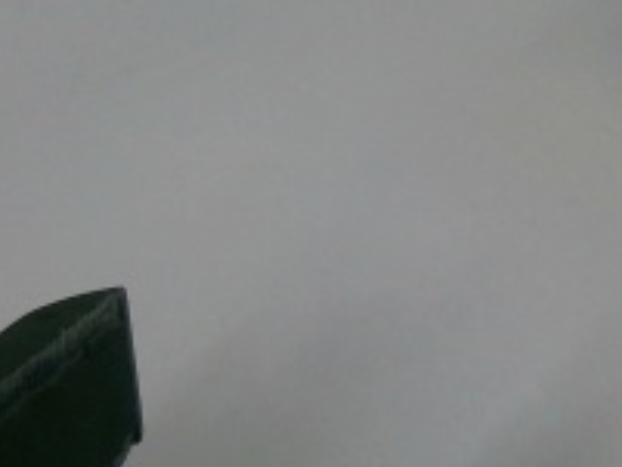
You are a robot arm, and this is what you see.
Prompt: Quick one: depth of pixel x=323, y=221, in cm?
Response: The depth is 22.7 cm.

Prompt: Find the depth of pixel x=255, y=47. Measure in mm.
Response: The depth is 296 mm.

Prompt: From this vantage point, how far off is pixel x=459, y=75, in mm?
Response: Around 282 mm.

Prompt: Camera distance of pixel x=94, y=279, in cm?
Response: Somewhere near 21.2 cm.

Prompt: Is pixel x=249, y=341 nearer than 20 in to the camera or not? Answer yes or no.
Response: yes

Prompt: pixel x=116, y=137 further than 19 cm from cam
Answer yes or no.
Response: yes

